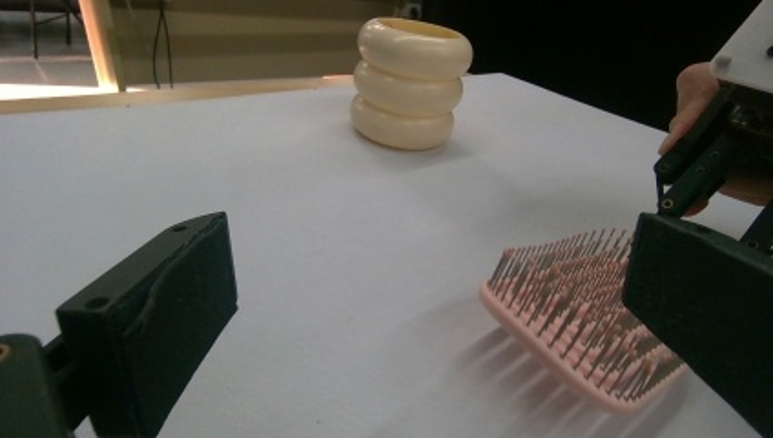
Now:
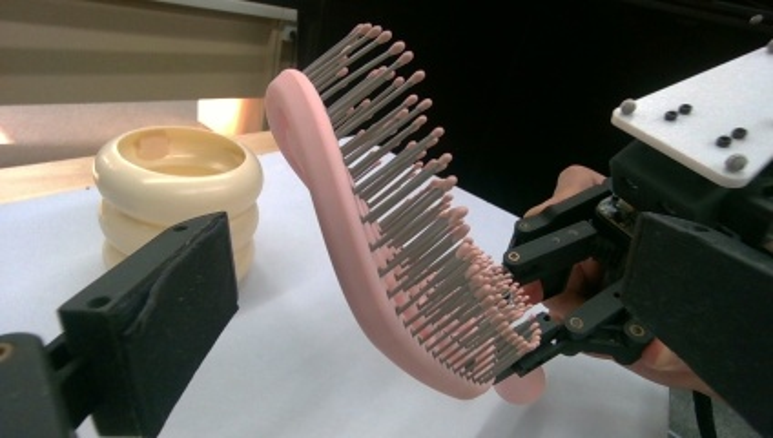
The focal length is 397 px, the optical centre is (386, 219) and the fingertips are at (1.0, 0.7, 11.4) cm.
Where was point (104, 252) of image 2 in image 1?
[353, 110]
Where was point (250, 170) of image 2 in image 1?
[464, 42]
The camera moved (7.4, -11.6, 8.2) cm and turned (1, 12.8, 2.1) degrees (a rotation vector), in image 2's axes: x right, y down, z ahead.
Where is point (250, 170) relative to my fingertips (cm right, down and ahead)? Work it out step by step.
Match in image 1: (464, 42)
Lens distortion: small
With the camera's turn undone = (464, 42) rotated by (-1, -12.8, -2.1) degrees = (368, 52)
Disparity in x = 368 - 250 = 118 px
Pixels from centre = 368 - 386 = -18 px
Depth = (focal length · move right - pixels from centre · move ahead) / disparity = (397 · 7.4 - (-18) · 8.2) / 118 = (2937.8 - (-147.6)) / 118 = 3085.4 / 118 = 26.1 cm
Right of the camera = (x - centre x) · depth / focal length = (250 - 386) · 26.1 / 397 = -8.9 cm
Down from the camera = (y - centre y) · depth / focal length = (170 - 219) · 26.1 / 397 = -3.2 cm
From the fingertips = (right, down, depth) - fingertips = (-8.9, -3.2, 26.1) - (1.0, 0.7, 11.4) = (-9.9, -3.9, 14.7) cm
Between the fingers? no
